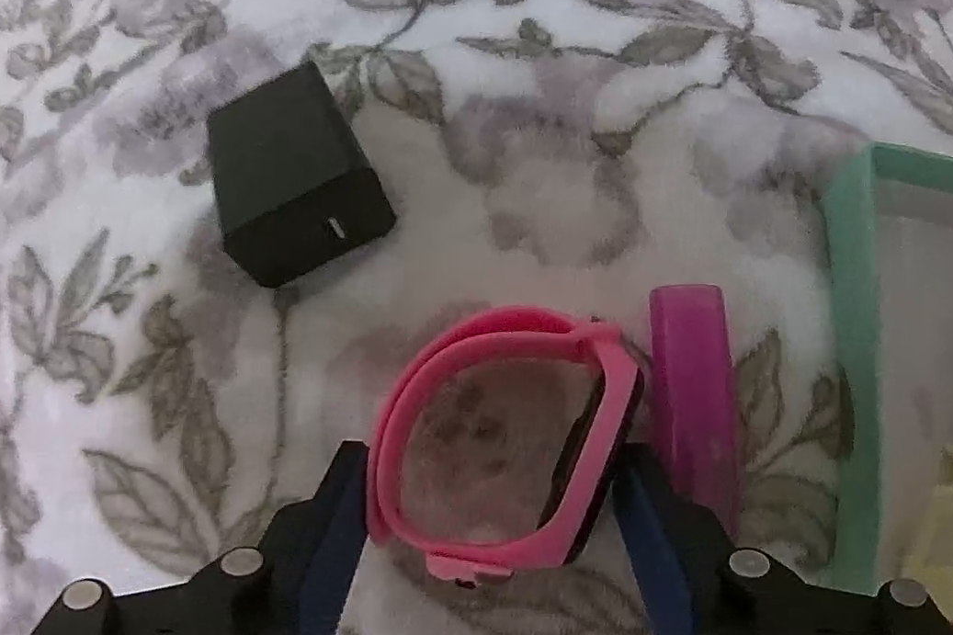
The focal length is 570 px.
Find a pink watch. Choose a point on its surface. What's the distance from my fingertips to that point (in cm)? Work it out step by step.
Where the fingertips would meet: at (492, 460), depth ≈ 12.9 cm
Pink watch: at (516, 331), depth ≈ 13.0 cm
Ahead = object depth - fingertip depth = 13.0 - 12.9 = 0.1 cm
Right of the fingertips ≈ 0.5 cm
Down from the fingertips ≈ -3.1 cm
Distance = sqrt(ahead^2 + right^2 + down^2) = sqrt(0.1^2 + 0.5^2 + (-3.1)^2) = 3.1 cm
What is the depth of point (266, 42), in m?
0.184
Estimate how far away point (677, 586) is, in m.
0.073
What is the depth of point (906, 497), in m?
0.116
